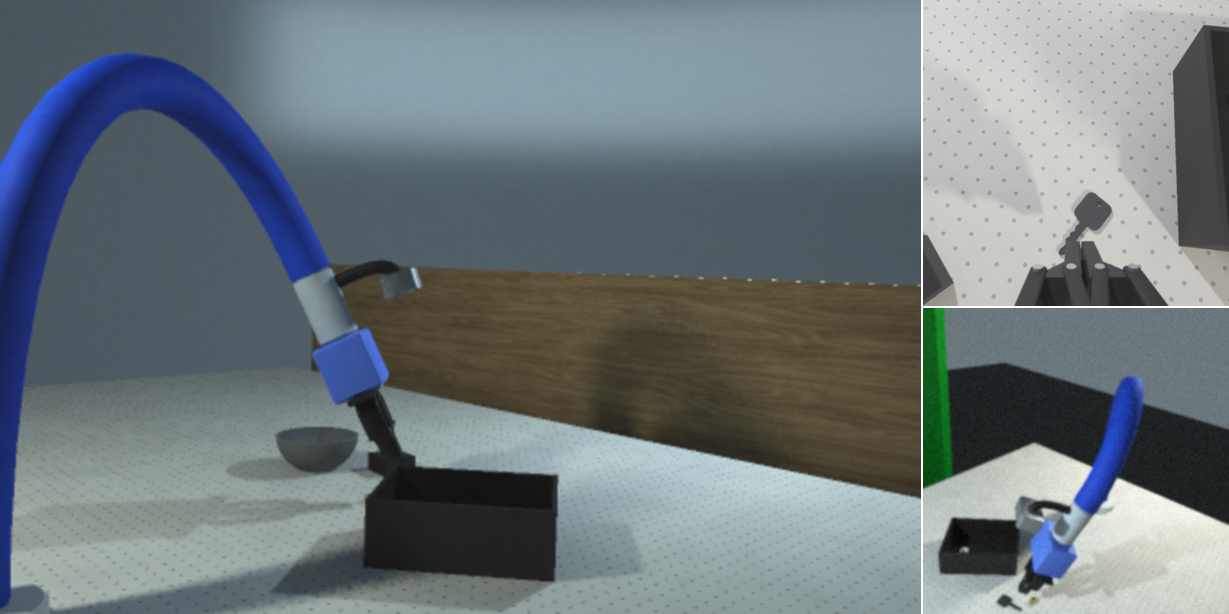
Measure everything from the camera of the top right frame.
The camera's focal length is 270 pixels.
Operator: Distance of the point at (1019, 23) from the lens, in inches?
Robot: 10.4 inches
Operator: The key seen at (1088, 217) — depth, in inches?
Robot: 8.0 inches
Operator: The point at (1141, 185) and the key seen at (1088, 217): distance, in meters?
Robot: 0.050 meters
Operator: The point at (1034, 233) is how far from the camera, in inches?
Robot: 7.9 inches
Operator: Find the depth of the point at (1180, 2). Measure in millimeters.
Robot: 284 millimeters
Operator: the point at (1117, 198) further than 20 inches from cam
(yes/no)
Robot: No
